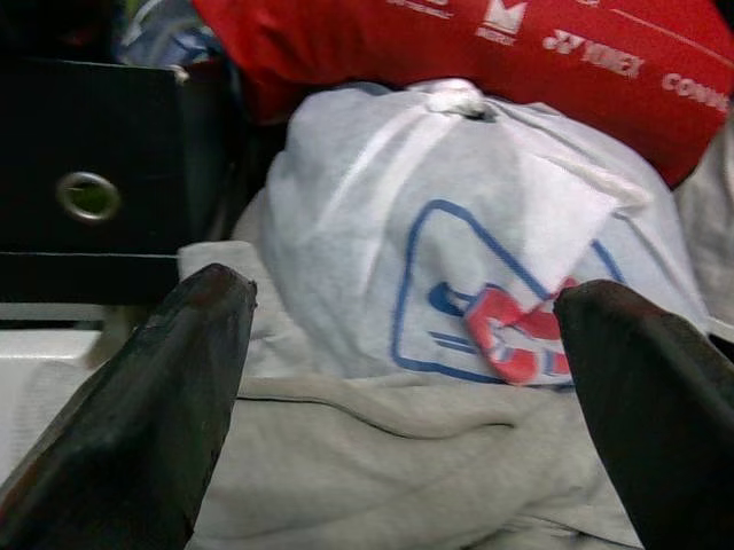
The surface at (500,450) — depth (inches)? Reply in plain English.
The surface at (500,450) has a depth from the camera of 7.4 inches.
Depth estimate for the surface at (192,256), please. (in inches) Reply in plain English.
The camera sees the surface at (192,256) at a depth of 8.8 inches.
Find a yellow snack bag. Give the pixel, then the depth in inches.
I don't see the yellow snack bag anywhere in the frame.
